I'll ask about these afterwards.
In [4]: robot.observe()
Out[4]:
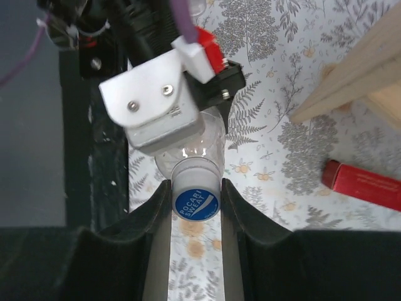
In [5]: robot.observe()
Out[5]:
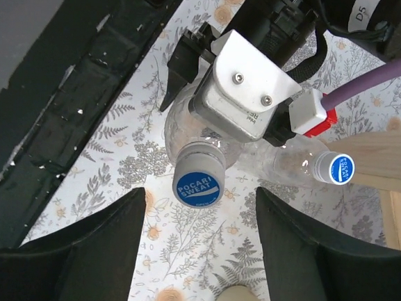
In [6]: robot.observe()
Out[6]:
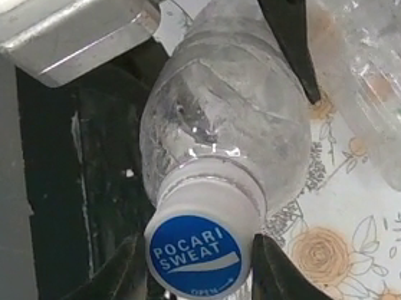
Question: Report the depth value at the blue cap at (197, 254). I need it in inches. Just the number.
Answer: 5.6

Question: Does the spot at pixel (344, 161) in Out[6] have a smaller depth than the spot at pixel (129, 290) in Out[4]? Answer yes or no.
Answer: No

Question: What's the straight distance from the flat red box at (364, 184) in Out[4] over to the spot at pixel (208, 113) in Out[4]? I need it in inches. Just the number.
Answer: 10.7

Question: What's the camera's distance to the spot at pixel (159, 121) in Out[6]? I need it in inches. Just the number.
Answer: 7.6

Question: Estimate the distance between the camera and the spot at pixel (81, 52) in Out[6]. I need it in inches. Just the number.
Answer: 6.2

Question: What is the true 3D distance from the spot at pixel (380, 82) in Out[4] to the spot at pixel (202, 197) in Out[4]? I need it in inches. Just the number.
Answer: 5.2

